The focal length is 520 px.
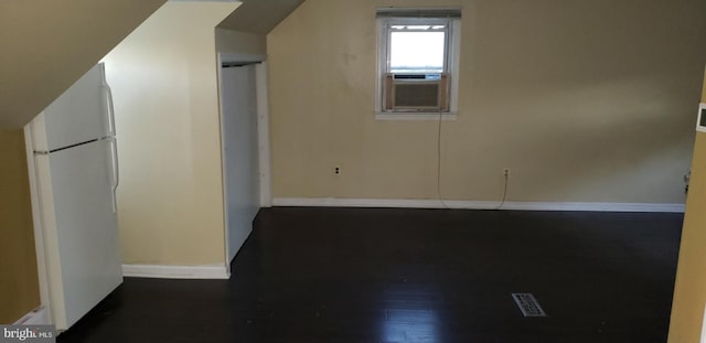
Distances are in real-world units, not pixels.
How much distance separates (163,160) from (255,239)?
1.25 metres

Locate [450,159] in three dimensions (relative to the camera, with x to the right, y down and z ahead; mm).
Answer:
(1019, -127, 5445)

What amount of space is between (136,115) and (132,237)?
877mm

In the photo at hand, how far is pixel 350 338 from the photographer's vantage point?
2.94 meters

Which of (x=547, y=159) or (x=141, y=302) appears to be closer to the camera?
(x=141, y=302)

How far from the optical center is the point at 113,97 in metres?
3.49

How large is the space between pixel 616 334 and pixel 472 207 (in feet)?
8.54

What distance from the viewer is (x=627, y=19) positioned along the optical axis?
5.05m

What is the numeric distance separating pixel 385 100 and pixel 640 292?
290 cm

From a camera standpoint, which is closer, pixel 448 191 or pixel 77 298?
pixel 77 298

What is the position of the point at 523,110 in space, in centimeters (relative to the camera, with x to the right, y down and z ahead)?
(173, -62, 530)

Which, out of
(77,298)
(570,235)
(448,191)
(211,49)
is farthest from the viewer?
(448,191)

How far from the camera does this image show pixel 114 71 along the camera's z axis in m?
3.46

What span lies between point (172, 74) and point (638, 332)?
327 centimetres

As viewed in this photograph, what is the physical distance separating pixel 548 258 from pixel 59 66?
140 inches

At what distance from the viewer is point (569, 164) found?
5.38m

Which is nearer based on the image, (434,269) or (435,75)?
(434,269)

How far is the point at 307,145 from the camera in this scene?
5488 millimetres

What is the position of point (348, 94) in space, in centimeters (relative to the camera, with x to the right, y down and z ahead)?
(-5, -79, 536)

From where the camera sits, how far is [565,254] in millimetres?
4207

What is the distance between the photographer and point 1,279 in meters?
2.52

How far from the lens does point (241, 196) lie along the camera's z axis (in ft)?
14.7

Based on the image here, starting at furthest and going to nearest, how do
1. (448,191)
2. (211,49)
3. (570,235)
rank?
(448,191) → (570,235) → (211,49)
